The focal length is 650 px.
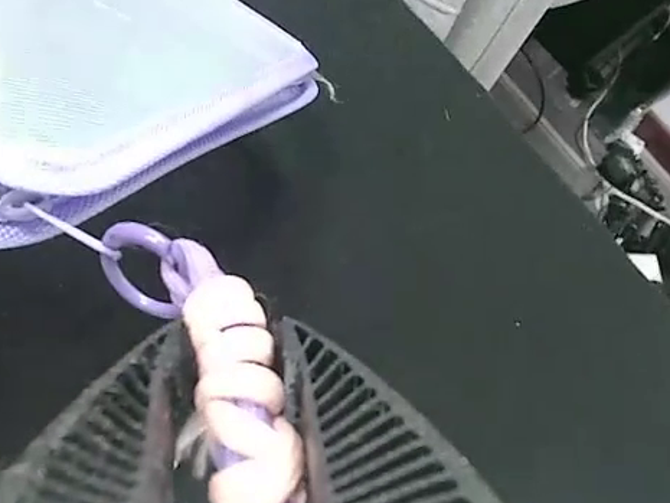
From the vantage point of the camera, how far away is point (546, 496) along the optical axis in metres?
0.33

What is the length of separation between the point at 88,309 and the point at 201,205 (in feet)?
0.24

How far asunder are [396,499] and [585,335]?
0.31 meters

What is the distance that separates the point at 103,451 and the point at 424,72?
346mm

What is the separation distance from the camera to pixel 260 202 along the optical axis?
322 mm

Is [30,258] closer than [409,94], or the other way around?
[30,258]

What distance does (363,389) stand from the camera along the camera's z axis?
109 mm

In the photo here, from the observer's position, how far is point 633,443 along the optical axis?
360 millimetres

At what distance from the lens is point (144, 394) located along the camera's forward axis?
106mm

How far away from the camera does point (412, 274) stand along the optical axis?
344 millimetres

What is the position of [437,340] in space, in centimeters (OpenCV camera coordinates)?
(5.2, 4.5, 33.5)

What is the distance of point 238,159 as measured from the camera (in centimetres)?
32.6

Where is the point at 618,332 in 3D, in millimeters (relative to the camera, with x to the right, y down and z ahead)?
(161, 46, 385)

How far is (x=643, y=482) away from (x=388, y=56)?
271 millimetres

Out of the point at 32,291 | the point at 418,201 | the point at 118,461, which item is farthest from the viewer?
the point at 418,201

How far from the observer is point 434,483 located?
0.299 feet

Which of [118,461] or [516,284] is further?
[516,284]

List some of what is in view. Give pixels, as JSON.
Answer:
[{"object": "braided pink-purple pull cord", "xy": [231, 392]}, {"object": "pouch", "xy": [58, 54]}]
